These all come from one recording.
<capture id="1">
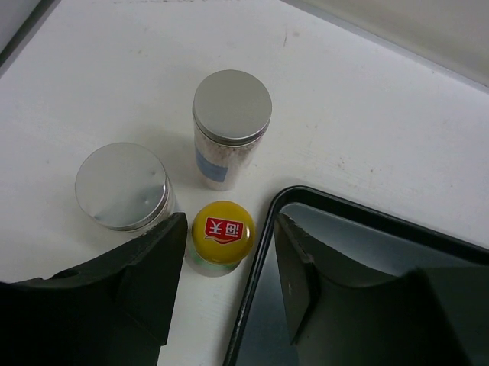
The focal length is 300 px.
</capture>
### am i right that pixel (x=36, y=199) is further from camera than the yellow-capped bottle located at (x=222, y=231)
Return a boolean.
true

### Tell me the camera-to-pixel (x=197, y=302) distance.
318 mm

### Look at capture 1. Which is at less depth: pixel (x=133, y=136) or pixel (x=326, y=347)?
pixel (x=326, y=347)

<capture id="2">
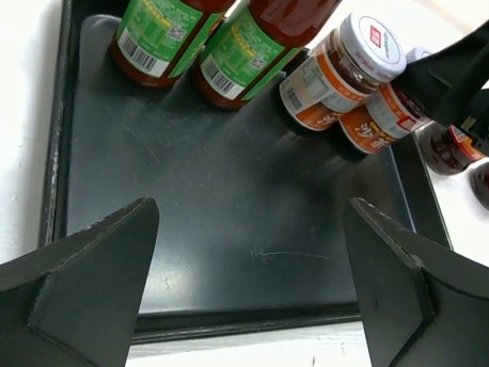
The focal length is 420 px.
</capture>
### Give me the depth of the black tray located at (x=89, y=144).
252 mm

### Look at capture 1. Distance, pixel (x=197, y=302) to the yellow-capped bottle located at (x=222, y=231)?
197 mm

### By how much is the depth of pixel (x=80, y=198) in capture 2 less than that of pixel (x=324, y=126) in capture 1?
155 mm

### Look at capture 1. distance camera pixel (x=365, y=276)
70 mm

